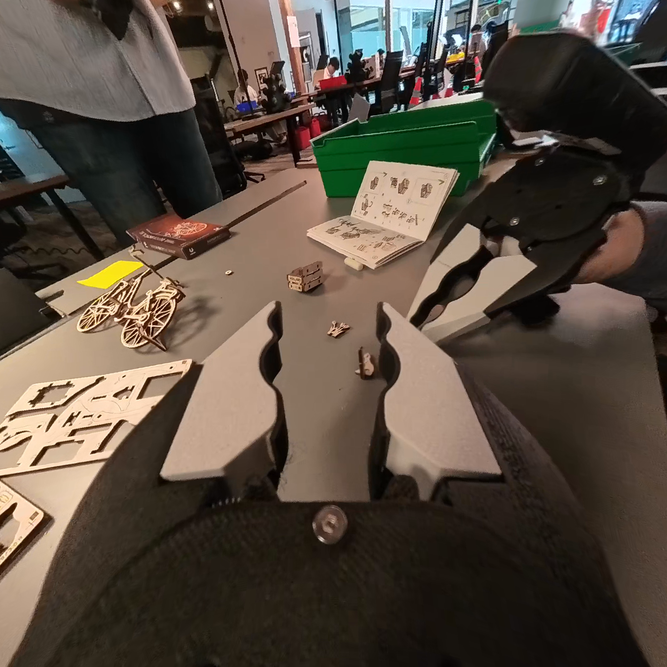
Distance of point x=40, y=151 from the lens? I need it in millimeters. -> 4549 millimeters
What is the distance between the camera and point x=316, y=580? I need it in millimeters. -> 44 millimeters
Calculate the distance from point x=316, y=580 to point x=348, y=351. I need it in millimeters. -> 206 millimeters
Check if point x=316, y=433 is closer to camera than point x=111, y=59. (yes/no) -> yes
